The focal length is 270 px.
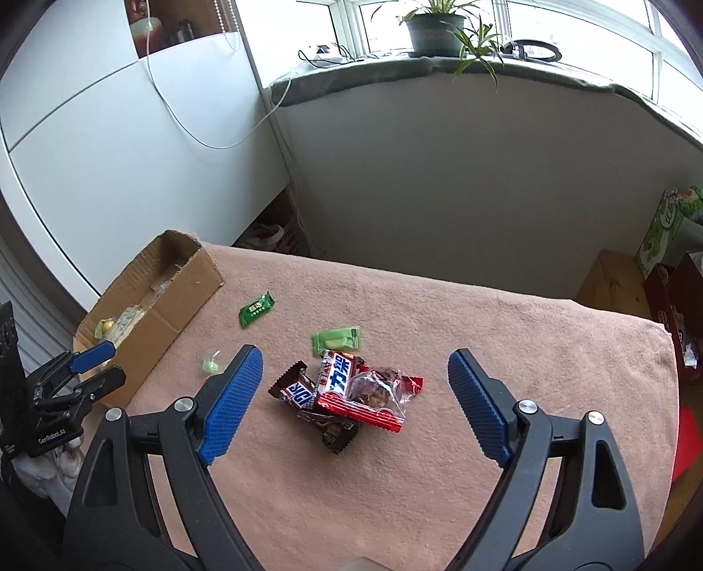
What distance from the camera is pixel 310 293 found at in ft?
0.968

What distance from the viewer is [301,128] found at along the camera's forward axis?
64.3 cm

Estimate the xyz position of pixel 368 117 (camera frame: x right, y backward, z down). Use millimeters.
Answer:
(36, -554, -376)

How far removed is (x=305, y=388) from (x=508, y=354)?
0.574ft

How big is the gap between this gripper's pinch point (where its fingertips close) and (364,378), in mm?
55

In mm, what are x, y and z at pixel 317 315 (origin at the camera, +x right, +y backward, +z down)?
(-37, -274, 38)

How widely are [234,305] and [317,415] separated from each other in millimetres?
182

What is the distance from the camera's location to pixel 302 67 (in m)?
0.659

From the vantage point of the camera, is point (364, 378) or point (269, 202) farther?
point (269, 202)

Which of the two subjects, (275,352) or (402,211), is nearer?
(275,352)

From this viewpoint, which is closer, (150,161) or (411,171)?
(150,161)

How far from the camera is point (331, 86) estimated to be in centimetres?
52.1

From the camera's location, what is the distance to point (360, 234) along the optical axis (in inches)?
33.86

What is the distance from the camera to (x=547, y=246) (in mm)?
603

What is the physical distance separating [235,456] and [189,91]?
65.2cm

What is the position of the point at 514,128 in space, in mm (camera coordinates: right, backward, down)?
(340, -432, -317)

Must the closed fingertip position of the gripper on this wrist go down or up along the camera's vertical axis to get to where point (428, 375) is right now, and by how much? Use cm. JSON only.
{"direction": "down", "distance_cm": 4.5}

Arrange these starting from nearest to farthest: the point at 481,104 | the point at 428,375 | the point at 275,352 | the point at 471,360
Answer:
the point at 471,360 < the point at 428,375 < the point at 275,352 < the point at 481,104

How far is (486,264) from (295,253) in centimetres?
63.7

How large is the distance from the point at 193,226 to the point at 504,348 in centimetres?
60.6

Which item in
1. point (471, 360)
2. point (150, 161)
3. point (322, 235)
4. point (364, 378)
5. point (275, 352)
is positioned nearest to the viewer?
point (471, 360)

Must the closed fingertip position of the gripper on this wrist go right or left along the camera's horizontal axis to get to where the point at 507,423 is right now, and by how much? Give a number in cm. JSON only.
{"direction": "right", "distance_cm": 4.4}

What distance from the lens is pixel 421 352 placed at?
0.225 meters

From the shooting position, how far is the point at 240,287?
1.064ft

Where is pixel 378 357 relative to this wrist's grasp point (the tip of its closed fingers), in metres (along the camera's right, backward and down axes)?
(0.021, -0.101, 0.033)

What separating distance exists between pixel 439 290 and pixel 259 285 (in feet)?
0.688

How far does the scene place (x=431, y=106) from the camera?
47.9cm
